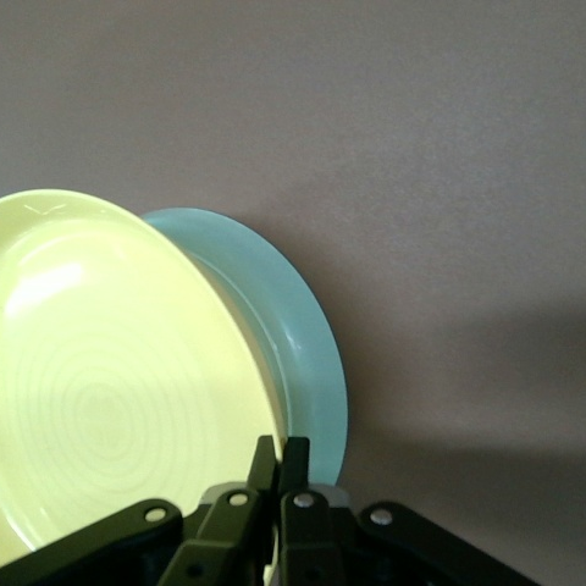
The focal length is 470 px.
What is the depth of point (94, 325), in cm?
20.2
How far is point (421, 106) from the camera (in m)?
0.18
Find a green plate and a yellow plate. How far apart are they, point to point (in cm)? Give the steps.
Green plate: pixel (304, 354), depth: about 20.4 cm
Yellow plate: pixel (84, 391), depth: about 21.0 cm
Offset in the image plane: about 10.0 cm
Depth offset = 21.0 - 20.4 = 0.6 cm
Straight-line distance = sqrt(offset in the image plane^2 + depth offset^2) = sqrt(10.0^2 + 0.6^2) = 10.0 cm
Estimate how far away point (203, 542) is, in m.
0.10
